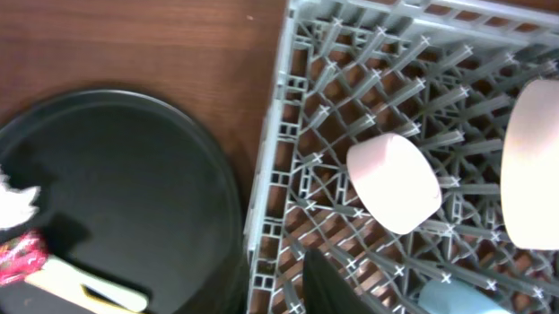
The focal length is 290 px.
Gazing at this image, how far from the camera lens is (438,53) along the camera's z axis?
16.30 inches

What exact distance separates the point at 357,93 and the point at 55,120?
41.3 cm

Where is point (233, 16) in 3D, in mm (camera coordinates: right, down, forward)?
(-68, -210, 430)

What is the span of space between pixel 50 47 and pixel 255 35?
0.958ft

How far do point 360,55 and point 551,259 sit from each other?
1.239 ft

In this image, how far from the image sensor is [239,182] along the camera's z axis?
402 mm

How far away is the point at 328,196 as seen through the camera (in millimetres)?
389

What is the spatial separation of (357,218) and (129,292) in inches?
12.30

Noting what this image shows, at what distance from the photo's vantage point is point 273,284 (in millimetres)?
367

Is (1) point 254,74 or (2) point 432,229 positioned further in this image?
(1) point 254,74

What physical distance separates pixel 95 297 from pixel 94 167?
0.168 meters

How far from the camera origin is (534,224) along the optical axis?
269mm

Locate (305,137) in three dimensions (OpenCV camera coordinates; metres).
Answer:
(0.036, -0.026, 0.399)

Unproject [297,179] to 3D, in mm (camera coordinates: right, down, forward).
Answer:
(24, 30, 392)

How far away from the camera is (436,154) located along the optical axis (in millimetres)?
398

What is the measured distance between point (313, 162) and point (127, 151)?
0.253 metres

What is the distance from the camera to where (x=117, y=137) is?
39.5 centimetres

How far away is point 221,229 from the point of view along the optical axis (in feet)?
1.289

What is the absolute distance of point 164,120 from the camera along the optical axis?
402mm

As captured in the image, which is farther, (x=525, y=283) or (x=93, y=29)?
(x=93, y=29)
